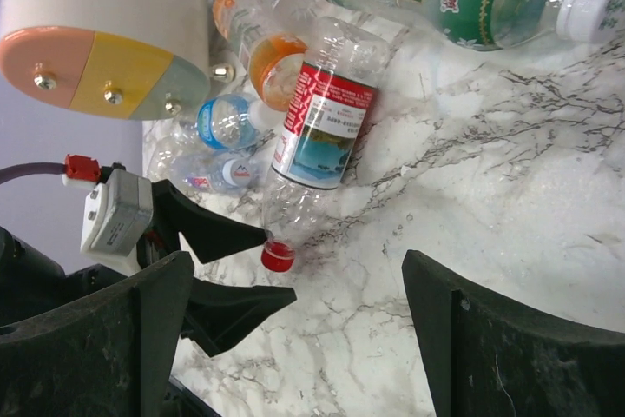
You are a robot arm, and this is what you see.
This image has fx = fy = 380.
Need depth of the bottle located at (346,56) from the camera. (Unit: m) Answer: 0.302 meters
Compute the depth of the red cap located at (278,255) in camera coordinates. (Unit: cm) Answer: 37.0 centimeters
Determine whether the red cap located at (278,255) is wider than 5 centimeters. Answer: no
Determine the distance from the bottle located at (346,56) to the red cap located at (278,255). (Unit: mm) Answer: 191 millimeters
